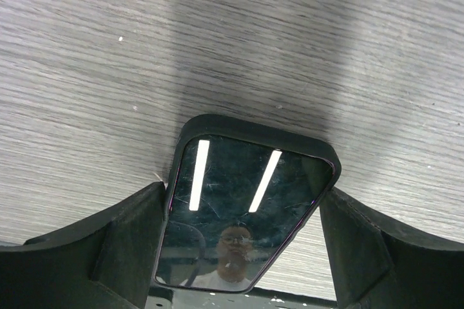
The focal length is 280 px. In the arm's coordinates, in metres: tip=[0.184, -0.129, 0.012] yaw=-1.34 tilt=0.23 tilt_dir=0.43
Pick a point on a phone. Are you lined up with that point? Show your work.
Phone: at (255, 172)
Where the gripper would land: (241, 189)
Error right in the picture ≈ 0.008 m
Error up in the picture ≈ 0.025 m
Picture right, in the arm's axes = (cos(yaw), sin(yaw)) = (cos(-1.34), sin(-1.34)) = (0.229, -0.973)
Picture up, in the arm's axes = (-sin(yaw), cos(yaw)) = (0.973, 0.229)
Move = error right · picture right + error up · picture up = 0.008 · (0.229, -0.973) + 0.025 · (0.973, 0.229) = (0.026, -0.002) m
New position = tip + move = (0.184, -0.129) + (0.026, -0.002) = (0.210, -0.131) m
Length of the move = √(0.026² + (-0.002)²) = 0.026 m
Lined up (within 0.02 m)? 0.026 ≥ 0.02, so no
